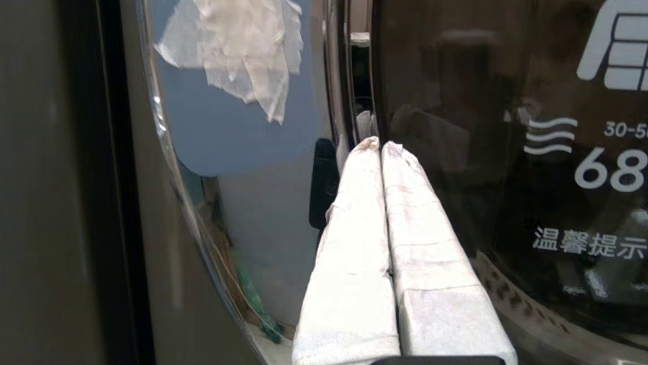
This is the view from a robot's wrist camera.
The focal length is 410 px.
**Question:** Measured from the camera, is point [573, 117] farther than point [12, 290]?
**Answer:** no

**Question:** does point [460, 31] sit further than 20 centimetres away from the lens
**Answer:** no

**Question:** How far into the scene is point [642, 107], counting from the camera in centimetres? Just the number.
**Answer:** 14.3

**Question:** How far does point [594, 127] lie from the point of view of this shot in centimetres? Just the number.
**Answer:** 14.8

